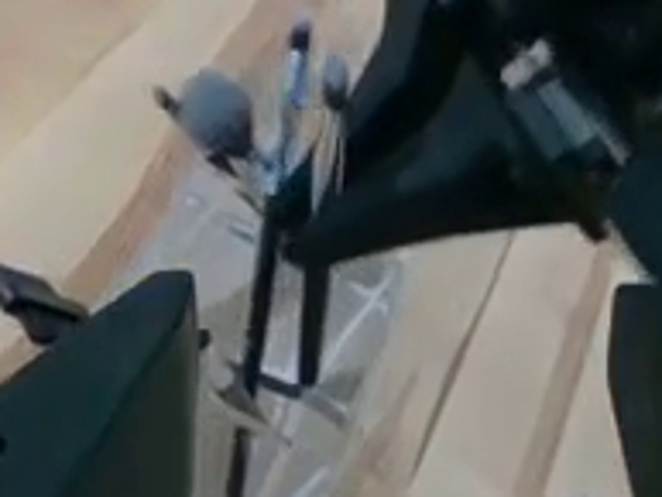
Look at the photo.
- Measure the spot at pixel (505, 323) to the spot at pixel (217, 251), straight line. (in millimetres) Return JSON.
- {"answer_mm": 115}
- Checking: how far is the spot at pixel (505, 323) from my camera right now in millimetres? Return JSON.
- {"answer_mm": 431}
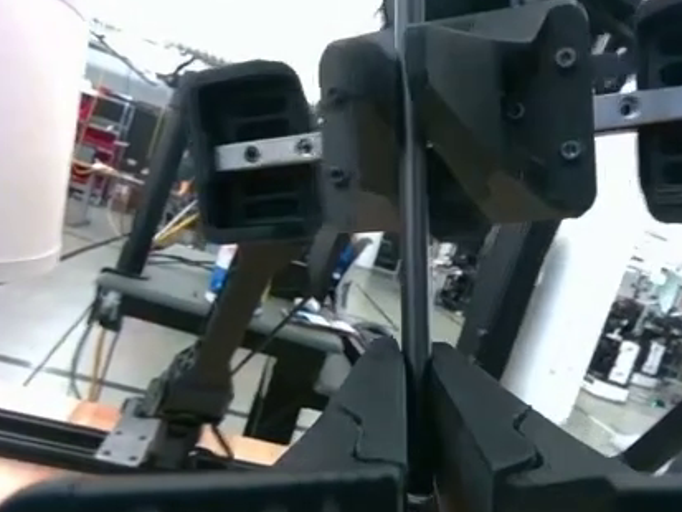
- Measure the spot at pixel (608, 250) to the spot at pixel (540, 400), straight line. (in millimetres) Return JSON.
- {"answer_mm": 1201}
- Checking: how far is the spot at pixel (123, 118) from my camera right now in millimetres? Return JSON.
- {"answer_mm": 4522}
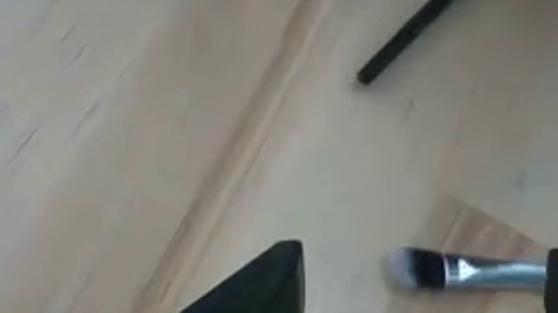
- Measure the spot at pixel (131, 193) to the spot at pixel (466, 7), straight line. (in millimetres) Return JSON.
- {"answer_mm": 121}
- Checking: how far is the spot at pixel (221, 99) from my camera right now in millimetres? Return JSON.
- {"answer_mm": 182}
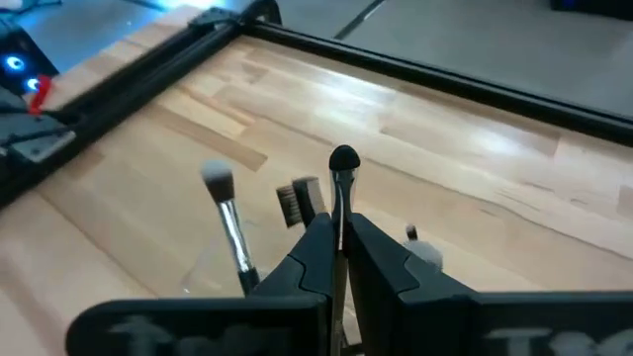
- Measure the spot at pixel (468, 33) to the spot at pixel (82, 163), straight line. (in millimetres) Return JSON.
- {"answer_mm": 2189}
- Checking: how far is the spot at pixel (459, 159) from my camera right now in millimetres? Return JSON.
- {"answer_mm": 318}
